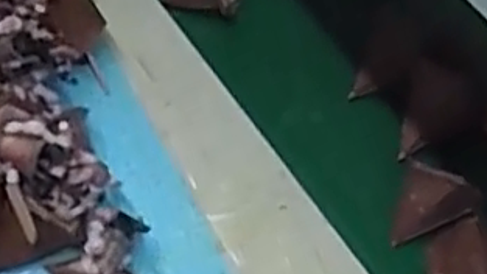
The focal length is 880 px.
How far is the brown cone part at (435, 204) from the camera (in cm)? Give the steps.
Edge pixels: (395, 204), (480, 204)
Physical size ≈ 6.2 cm
Size in the image = 480 - 395 = 85 px
Distance from the camera = focal length * physical size / size in the image = 880 * 6.2 / 85 = 64.2 cm
